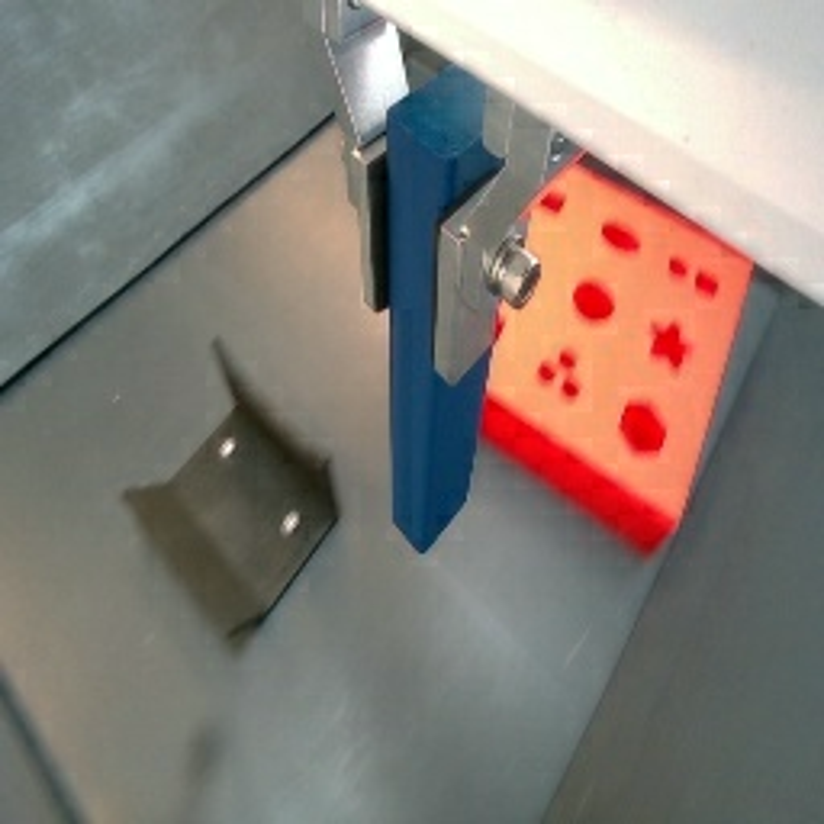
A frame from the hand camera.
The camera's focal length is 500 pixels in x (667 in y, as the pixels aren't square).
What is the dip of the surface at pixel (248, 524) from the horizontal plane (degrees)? 0 degrees
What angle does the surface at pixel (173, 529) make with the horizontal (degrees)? 51 degrees
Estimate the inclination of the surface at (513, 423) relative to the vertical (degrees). 1 degree
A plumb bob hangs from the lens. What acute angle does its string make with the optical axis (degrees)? 32 degrees
